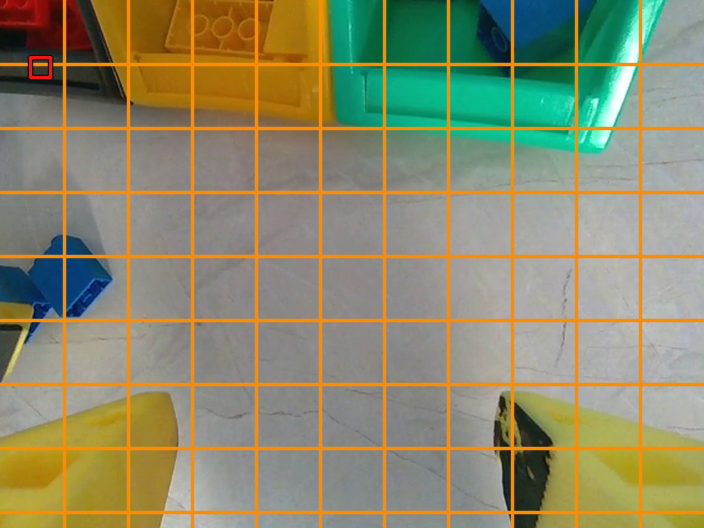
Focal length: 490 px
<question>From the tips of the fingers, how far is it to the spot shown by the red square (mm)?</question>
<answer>287 millimetres.</answer>
